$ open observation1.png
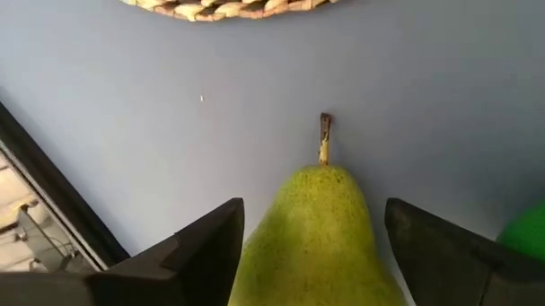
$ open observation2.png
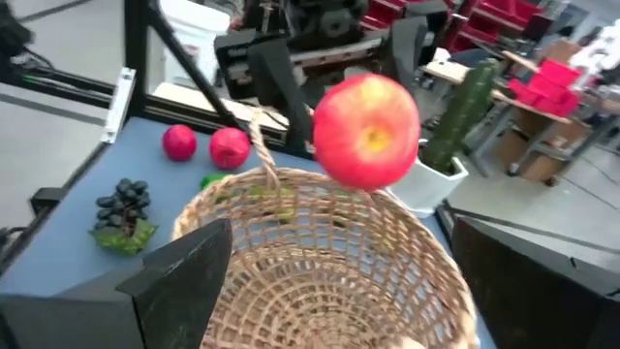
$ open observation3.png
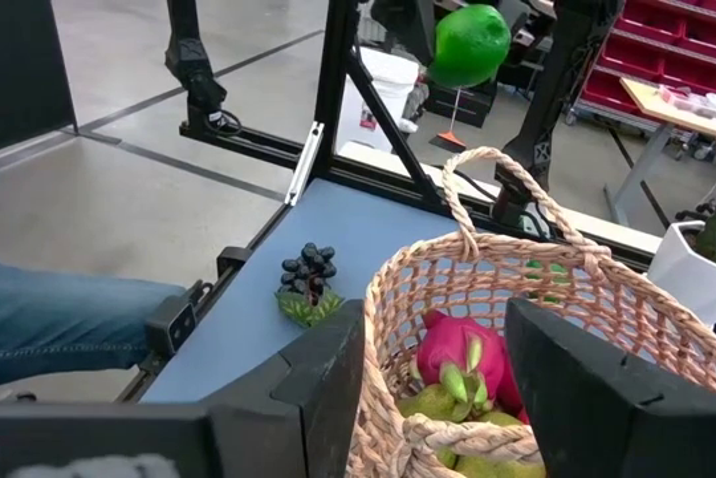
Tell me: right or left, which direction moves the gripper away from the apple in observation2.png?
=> Left
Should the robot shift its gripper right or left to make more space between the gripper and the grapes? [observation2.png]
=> Right
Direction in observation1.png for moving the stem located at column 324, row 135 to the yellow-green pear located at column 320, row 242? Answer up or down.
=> Down
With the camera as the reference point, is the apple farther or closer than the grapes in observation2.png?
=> Closer
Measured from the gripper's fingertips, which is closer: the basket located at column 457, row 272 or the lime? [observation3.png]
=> The lime
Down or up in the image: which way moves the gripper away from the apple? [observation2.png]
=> Down
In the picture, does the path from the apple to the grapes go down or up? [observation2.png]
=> Down
